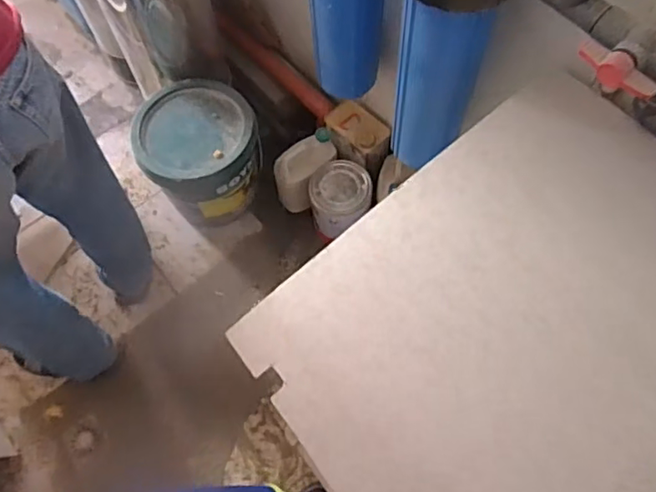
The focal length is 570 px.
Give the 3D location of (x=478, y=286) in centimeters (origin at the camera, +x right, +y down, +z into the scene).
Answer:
(20.2, 5.1, 76.2)

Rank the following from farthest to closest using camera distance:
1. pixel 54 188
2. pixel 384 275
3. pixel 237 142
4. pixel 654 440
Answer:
pixel 237 142 → pixel 54 188 → pixel 384 275 → pixel 654 440

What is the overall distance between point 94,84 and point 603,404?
1820 mm

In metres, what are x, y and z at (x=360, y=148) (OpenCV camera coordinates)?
(0.088, -0.271, 1.515)

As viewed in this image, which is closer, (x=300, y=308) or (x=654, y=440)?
(x=654, y=440)

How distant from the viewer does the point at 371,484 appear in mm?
720

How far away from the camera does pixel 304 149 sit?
1.562 metres

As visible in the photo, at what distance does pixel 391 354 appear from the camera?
2.490 feet

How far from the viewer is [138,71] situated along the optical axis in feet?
5.191

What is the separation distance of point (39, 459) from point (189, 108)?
0.940 m

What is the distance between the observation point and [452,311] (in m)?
0.756

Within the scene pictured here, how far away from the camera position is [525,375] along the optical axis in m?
0.717

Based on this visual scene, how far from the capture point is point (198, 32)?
1.455 metres

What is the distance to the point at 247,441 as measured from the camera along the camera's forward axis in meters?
1.474

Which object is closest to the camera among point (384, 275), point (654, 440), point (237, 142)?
point (654, 440)

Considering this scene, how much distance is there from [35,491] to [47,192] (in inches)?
31.60

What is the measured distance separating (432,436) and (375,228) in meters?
0.277

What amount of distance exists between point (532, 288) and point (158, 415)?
43.00 inches

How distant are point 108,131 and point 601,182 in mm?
1599

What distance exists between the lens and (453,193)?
2.643ft

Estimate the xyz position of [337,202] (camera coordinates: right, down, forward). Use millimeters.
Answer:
(27, -123, 1516)

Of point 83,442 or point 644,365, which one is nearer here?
point 644,365
